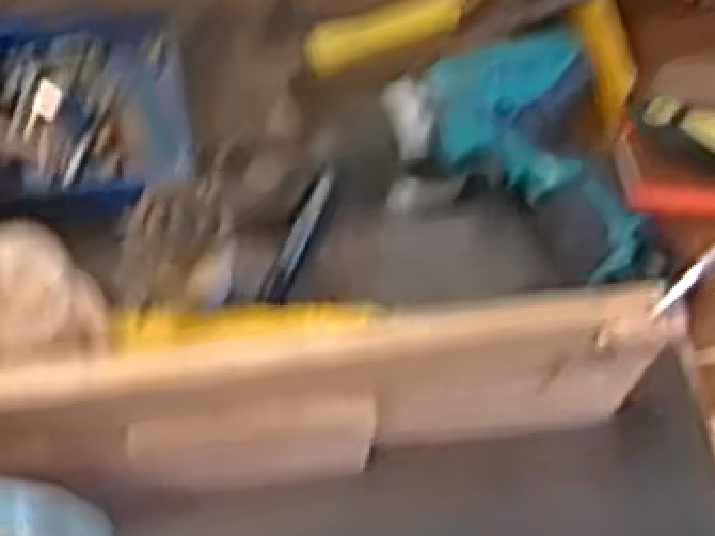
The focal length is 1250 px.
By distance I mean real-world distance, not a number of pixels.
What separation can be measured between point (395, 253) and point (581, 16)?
0.684 feet

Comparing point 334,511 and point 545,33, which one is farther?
point 545,33

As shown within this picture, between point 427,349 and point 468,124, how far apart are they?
0.188 m

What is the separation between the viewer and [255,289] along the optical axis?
78.3cm

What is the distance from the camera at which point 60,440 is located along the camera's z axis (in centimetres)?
62.9

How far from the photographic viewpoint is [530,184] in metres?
0.820

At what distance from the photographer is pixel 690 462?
0.771 metres

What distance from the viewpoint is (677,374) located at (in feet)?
2.556

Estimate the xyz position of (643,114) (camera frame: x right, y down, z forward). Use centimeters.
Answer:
(18.6, -10.1, 86.6)

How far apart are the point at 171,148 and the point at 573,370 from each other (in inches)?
11.54

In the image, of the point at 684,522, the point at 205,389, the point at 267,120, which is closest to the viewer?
the point at 205,389

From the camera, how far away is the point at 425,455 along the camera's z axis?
722 mm

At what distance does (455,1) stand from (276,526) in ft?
1.211

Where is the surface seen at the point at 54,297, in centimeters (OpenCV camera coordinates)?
(-15.8, 1.5, 64.1)

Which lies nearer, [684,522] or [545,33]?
[684,522]

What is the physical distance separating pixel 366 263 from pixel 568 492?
0.632 feet

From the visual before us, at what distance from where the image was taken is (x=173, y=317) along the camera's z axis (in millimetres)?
720

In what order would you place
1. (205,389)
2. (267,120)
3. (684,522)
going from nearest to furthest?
1. (205,389)
2. (684,522)
3. (267,120)

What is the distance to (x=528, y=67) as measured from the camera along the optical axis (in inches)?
32.35

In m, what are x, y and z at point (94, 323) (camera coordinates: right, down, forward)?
(-0.148, 0.031, 0.694)

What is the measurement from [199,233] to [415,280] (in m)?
0.162

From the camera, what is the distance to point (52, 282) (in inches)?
25.26
